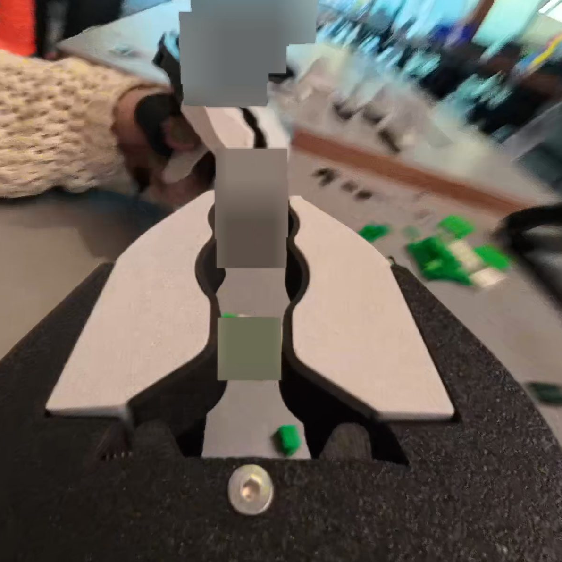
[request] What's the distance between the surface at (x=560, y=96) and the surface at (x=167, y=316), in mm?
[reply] 3682 mm
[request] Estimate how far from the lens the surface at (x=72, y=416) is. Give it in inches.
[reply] 2.5 in
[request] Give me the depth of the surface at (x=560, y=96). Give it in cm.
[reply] 278.8 cm
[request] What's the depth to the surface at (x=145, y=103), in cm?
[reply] 20.9 cm
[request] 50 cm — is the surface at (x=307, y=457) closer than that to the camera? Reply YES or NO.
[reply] YES
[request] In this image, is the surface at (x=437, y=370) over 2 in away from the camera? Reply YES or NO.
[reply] YES
